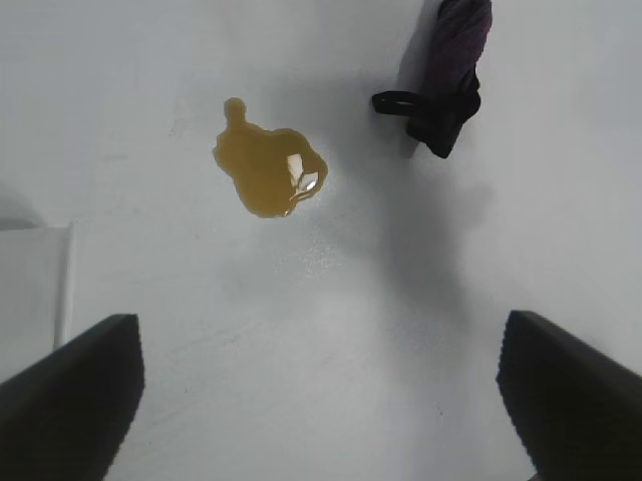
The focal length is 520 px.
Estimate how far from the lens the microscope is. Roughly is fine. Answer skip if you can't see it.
skip
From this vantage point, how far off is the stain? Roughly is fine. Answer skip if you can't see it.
31 cm
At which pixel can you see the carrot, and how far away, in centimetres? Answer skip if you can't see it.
skip
